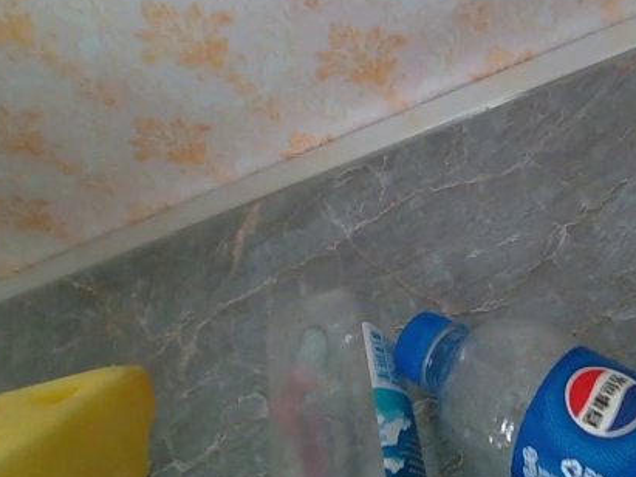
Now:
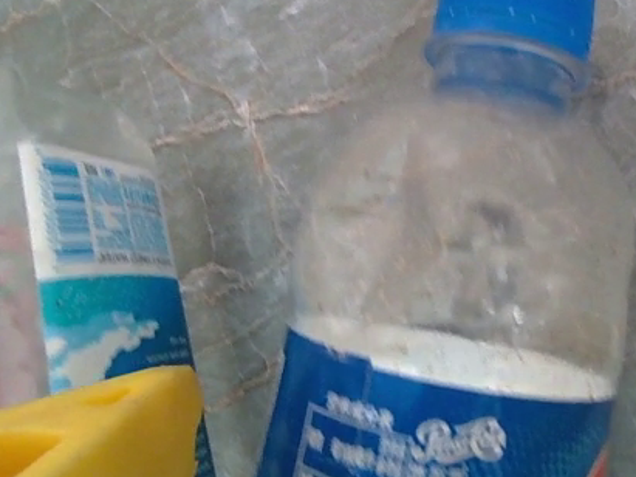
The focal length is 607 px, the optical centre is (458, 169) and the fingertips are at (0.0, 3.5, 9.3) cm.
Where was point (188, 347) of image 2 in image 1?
[419, 441]
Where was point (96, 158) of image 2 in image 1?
[383, 332]
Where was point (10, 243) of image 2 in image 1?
[361, 371]
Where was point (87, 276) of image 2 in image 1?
[388, 388]
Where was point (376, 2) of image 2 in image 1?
[520, 252]
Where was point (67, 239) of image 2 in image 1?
[380, 369]
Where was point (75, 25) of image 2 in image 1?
[345, 262]
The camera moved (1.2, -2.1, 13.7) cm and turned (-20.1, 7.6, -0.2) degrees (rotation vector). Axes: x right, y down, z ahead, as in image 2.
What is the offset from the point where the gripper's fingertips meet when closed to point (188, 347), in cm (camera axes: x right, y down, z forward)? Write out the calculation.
Match in image 1: (419, 441)
Lens distortion: small
Without the rotation = (419, 441) rotated by (20.1, -7.6, 0.2) degrees = (343, 214)
Shift in x = 343 - 188 = 155 px
Pixels from centre = 343 - 458 = -115 px
Depth = (focal length * move right - pixels from centre * move ahead) / shift = (607 * 1.2 - (-115) * 13.7) / 155 = (728.4 - (-1575.5)) / 155 = 2303.9 / 155 = 14.9 cm
Right of the camera = (x - centre x) * depth / focal length = (188 - 458) * 14.9 / 607 = -6.6 cm
Down from the camera = (y - centre y) * depth / focal length = (347 - 169) * 14.9 / 607 = 4.4 cm
Offset = (right, down, depth) - fingertips = (-6.6, 4.4, 14.9) - (0.0, 3.5, 9.3) = (-6.6, 0.9, 5.6) cm
Between the fingers? no
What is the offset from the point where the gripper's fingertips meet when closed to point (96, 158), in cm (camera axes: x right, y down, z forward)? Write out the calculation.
Match in image 1: (383, 332)
Lens distortion: small
Without the rotation = (383, 332) rotated by (20.1, -7.6, 0.2) degrees = (302, 116)
Shift in x = 302 - 96 = 206 px
Pixels from centre = 302 - 458 = -156 px
Depth = (focal length * move right - pixels from centre * move ahead) / shift = (607 * 1.2 - (-156) * 13.7) / 206 = (728.4 - (-2137.2)) / 206 = 2865.6 / 206 = 13.9 cm
Right of the camera = (x - centre x) * depth / focal length = (96 - 458) * 13.9 / 607 = -8.3 cm
Down from the camera = (y - centre y) * depth / focal length = (158 - 169) * 13.9 / 607 = -0.3 cm
Offset = (right, down, depth) - fingertips = (-8.3, -0.3, 13.9) - (0.0, 3.5, 9.3) = (-8.3, -3.8, 4.6) cm
Between the fingers? no
